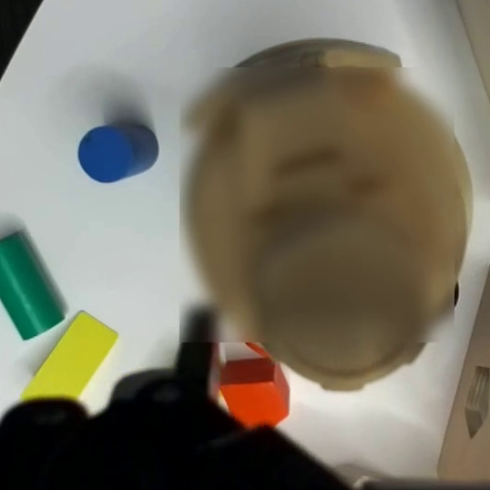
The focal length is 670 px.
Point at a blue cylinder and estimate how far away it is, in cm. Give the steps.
Position in the image: (117, 147)
Endpoints: (114, 124), (122, 179)
Apparent size = √((122 - 114)² + (179 - 124)²) = 56 px
Physical size ≈ 2.8 cm
Depth = focal length · physical size / apparent size = 670 · 2.8 / 56 = 33.5 cm
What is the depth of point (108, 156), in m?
0.344
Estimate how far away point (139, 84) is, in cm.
39.7
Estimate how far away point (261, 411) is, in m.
0.403
